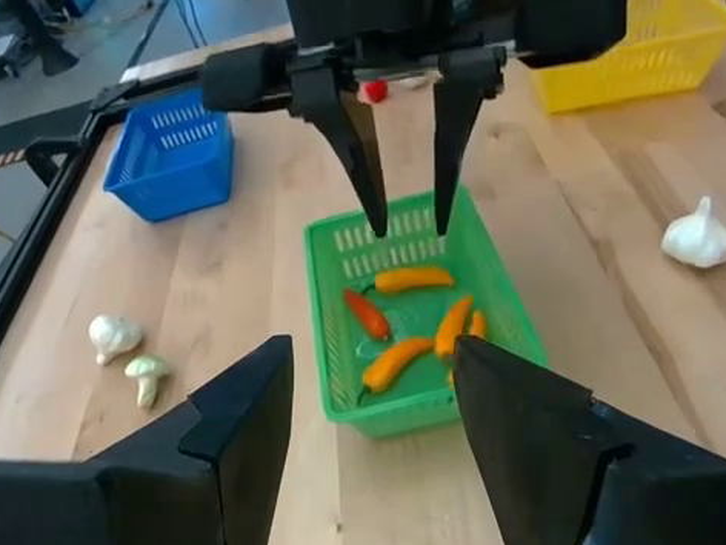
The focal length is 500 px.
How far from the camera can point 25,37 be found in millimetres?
3513

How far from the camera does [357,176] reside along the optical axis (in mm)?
252

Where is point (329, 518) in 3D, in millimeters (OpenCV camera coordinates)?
(-18, 134, 269)

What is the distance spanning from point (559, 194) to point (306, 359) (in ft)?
0.761

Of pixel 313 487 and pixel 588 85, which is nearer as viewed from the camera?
pixel 313 487

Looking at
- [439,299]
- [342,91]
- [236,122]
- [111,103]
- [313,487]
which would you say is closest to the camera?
[342,91]

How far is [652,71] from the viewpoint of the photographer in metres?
0.428

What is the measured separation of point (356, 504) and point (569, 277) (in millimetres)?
201

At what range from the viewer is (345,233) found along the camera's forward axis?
1.151 ft

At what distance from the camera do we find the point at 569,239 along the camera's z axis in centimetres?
36.6

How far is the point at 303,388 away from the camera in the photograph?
0.326 metres

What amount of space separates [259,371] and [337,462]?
22.4 centimetres

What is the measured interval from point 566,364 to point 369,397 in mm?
119

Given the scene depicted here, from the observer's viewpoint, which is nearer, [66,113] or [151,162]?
[151,162]

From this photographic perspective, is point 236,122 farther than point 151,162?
Yes

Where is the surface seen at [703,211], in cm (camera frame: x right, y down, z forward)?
(20.5, -3.7, 31.3)

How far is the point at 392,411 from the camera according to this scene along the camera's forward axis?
9.84 inches

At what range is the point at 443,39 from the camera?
220 millimetres

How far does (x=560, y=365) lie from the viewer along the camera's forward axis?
30.3cm

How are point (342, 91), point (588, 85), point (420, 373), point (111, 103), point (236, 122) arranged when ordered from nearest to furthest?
point (342, 91), point (420, 373), point (588, 85), point (236, 122), point (111, 103)

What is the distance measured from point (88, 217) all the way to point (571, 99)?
19.39 inches

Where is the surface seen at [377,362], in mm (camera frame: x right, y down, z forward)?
(9, 57, 314)

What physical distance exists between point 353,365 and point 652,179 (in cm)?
26.7
